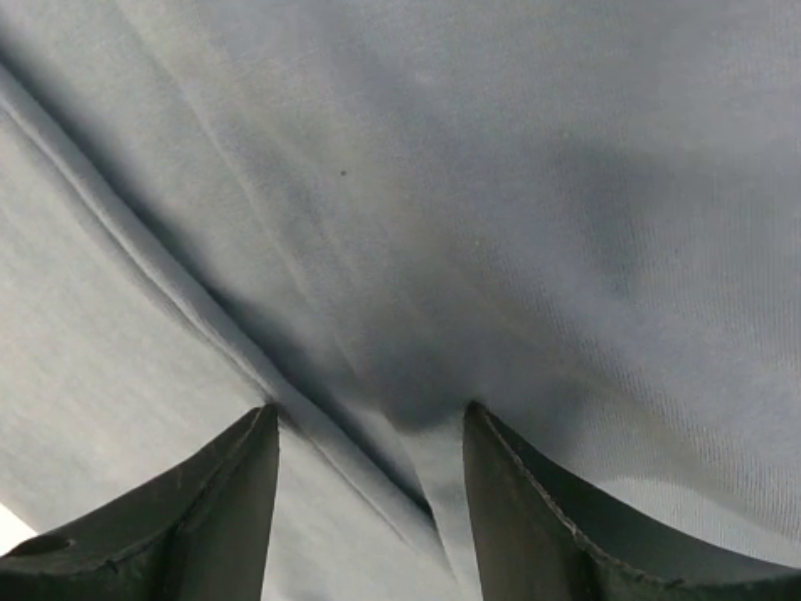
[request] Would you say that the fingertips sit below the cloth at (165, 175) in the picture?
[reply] yes
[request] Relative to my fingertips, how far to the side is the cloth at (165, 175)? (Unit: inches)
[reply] 1.6 in left
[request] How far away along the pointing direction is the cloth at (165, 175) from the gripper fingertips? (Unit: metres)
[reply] 0.027 m
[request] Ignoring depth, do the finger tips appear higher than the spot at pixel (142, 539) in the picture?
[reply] yes
